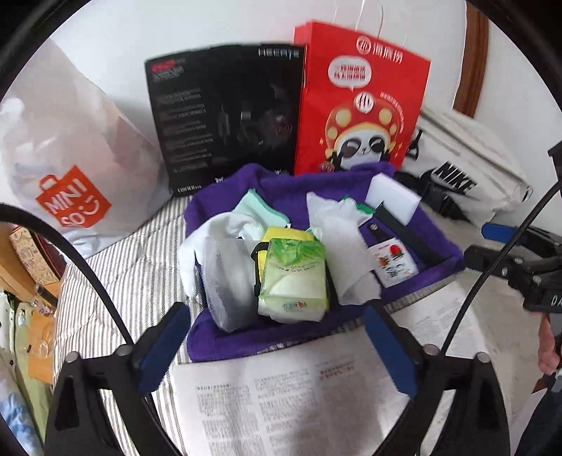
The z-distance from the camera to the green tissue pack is 165 millimeters.
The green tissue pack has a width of 53 millimeters.
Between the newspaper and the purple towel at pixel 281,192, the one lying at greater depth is the purple towel.
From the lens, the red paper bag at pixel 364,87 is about 247 millimeters away.
